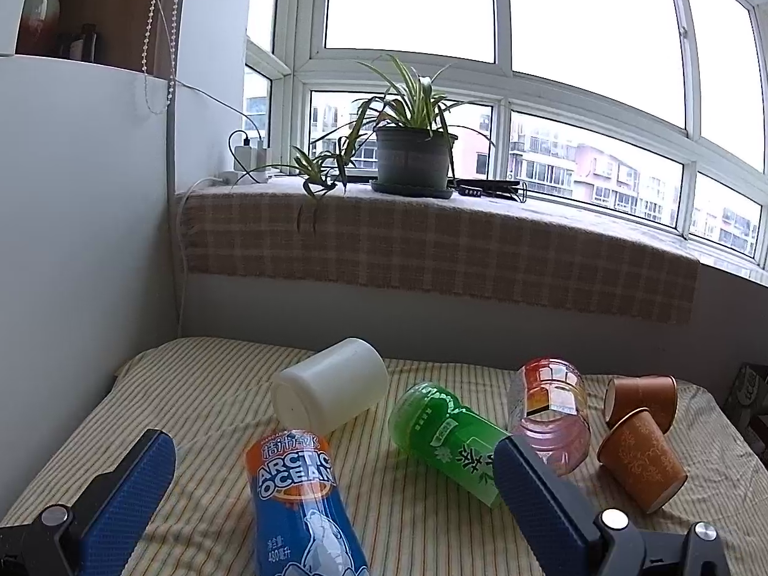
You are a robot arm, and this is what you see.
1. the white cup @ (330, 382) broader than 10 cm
Nope.
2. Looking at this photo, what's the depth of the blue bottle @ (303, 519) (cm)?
Roughly 19.5 cm.
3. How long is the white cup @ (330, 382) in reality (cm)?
Roughly 11.3 cm.
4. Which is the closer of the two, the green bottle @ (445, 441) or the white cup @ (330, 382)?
The green bottle.
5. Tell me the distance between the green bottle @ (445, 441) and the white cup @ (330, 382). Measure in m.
Roughly 0.110 m.
